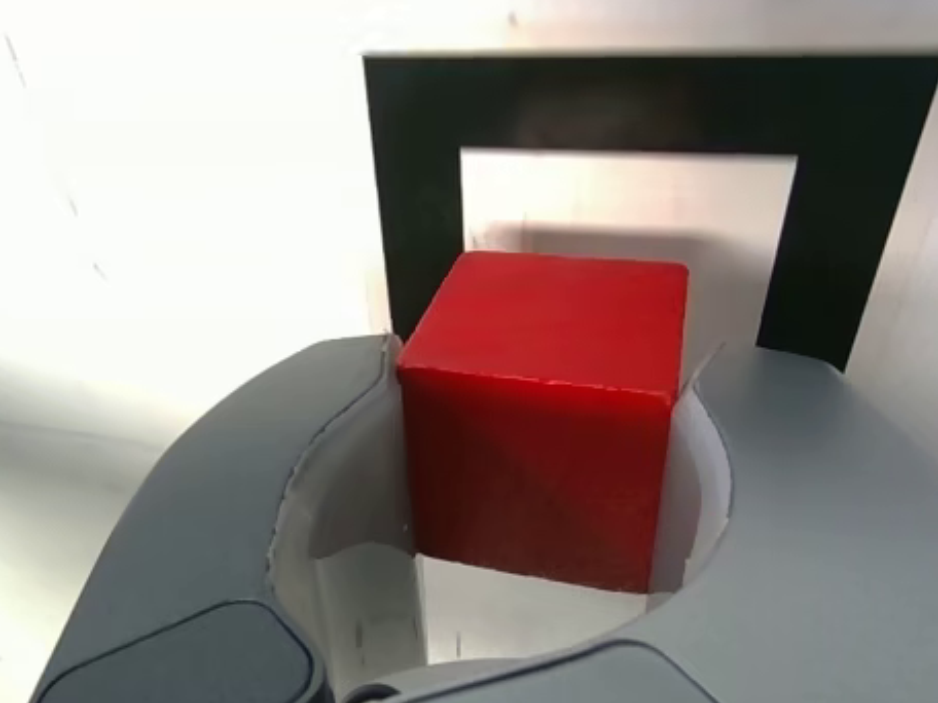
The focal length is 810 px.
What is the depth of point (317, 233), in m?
0.178
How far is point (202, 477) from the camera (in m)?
0.091
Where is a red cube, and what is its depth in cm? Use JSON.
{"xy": [542, 360], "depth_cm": 11.2}
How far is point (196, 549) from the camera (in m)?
0.082
